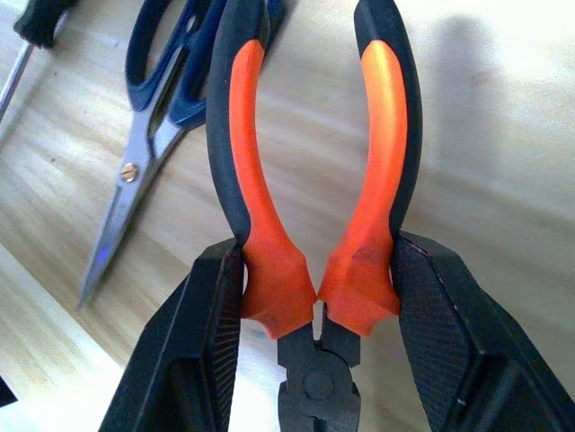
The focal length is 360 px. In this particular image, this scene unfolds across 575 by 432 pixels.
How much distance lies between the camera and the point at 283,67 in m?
0.15

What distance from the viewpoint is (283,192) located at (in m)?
0.14

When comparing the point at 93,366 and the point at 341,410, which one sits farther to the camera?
the point at 93,366

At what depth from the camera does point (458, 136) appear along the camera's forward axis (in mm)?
118

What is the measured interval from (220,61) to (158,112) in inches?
3.97

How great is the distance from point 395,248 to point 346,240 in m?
0.01

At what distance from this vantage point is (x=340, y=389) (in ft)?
0.29

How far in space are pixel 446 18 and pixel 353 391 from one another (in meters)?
0.13

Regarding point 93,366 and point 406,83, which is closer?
point 406,83

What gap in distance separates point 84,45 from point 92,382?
19.3 cm

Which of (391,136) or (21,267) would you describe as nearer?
(391,136)

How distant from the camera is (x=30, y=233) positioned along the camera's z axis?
8.08 inches

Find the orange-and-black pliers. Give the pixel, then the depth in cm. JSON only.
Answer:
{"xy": [381, 171], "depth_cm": 8.6}

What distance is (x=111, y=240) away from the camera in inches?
6.77

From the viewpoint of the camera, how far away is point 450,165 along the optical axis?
0.12 meters

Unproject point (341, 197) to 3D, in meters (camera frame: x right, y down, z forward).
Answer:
(0.022, -0.006, 0.132)

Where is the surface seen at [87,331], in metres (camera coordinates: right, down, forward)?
(-0.097, 0.058, 0.174)

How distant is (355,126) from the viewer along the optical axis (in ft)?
0.44
